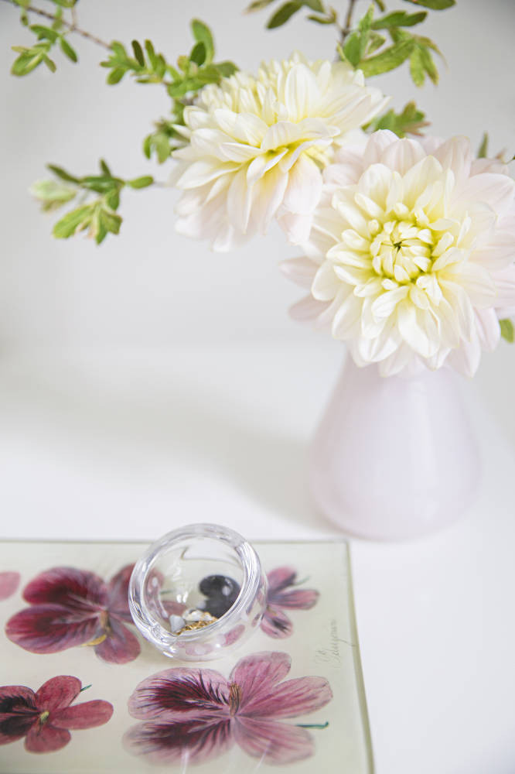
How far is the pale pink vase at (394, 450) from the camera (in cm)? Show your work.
Edges: (373, 366), (373, 541)
Physical size: about 11.2 cm
Size in the image = 541 - 366 = 175 px
Focal length: about 670 px
Distance from the camera = focal length * physical size / size in the image = 670 * 11.2 / 175 = 42.9 cm
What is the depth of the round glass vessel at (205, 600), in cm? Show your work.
Edges: (128, 592), (266, 592)
Physical size: about 8.1 cm
Size in the image = 266 - 128 = 138 px
Distance from the camera = focal length * physical size / size in the image = 670 * 8.1 / 138 = 39.3 cm
